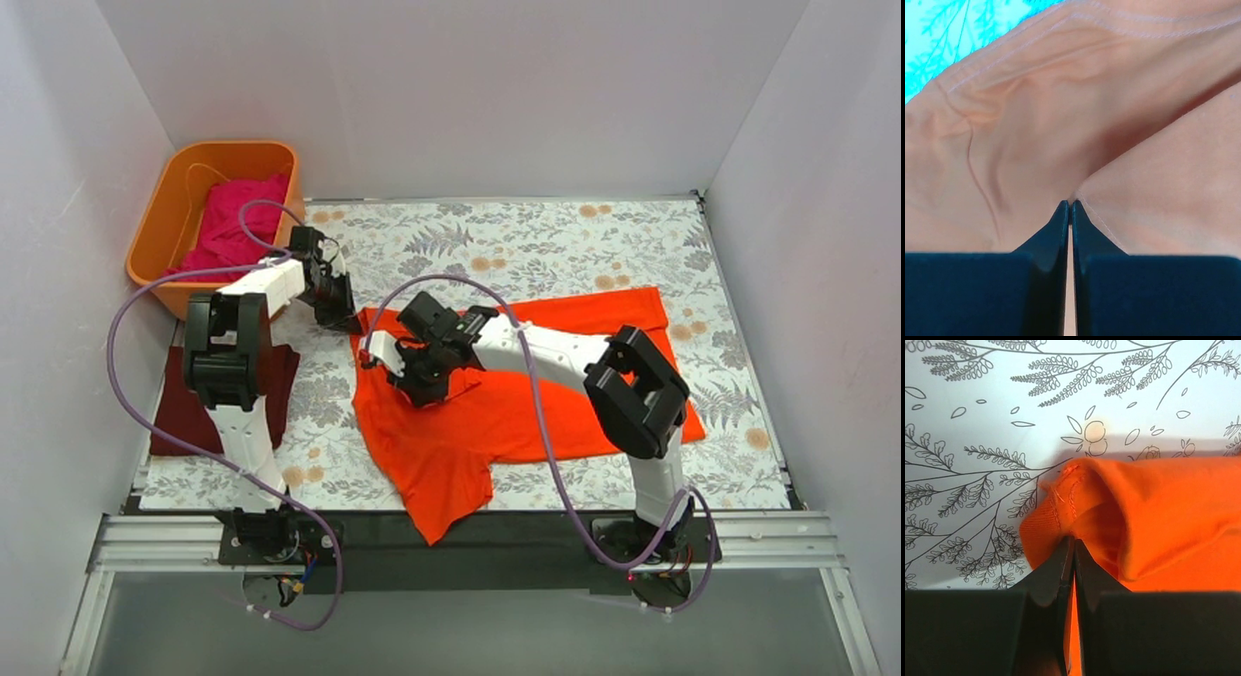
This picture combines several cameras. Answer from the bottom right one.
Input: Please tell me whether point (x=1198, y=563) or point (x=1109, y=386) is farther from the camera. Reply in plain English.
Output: Between point (x=1198, y=563) and point (x=1109, y=386), the greater distance from the camera belongs to point (x=1198, y=563).
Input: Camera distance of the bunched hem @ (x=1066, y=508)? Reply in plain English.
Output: In camera coordinates, the bunched hem @ (x=1066, y=508) has a depth of 0.129 m.
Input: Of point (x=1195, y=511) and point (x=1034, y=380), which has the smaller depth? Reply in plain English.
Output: Of point (x=1195, y=511) and point (x=1034, y=380), the camera is closer to point (x=1034, y=380).
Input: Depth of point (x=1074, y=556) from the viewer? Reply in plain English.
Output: Measured from the camera, point (x=1074, y=556) is 0.116 m away.
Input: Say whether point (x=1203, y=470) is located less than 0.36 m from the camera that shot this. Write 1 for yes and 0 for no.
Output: 1
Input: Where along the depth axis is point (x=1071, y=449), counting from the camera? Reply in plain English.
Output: From the lens, point (x=1071, y=449) is about 0.124 m away.
